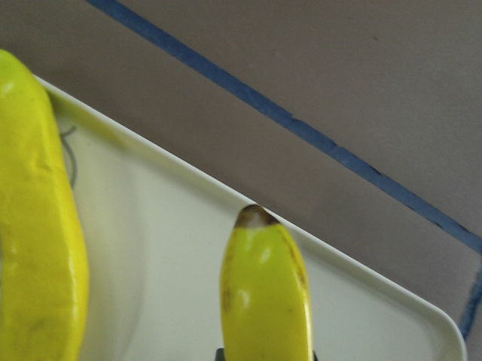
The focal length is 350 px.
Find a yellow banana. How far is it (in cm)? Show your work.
Location: (265, 291)
Edges: (220, 285), (307, 281)
Span in the image = sqrt((307 - 220)^2 + (285 - 281)^2) = 87 px
Real span ≈ 3.1 cm
Distance from the camera = focal length * real span / span in the image = 350 * 3.1 / 87 = 12.5 cm
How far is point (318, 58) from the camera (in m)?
0.220
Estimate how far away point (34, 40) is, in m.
0.183
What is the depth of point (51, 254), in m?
0.145
